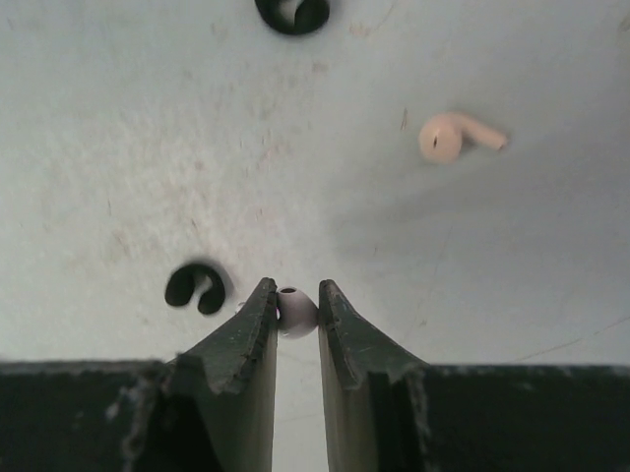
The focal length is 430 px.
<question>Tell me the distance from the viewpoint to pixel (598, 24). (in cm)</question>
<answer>About 14.5 cm.</answer>
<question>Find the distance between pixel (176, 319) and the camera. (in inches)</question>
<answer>Its depth is about 8.0 in.</answer>
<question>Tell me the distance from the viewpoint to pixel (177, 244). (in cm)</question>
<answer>Approximately 18.9 cm.</answer>
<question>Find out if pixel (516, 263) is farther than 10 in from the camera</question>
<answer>no</answer>
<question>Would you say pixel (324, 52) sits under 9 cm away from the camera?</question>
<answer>no</answer>
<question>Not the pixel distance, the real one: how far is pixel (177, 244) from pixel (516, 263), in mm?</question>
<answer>Approximately 146 mm.</answer>
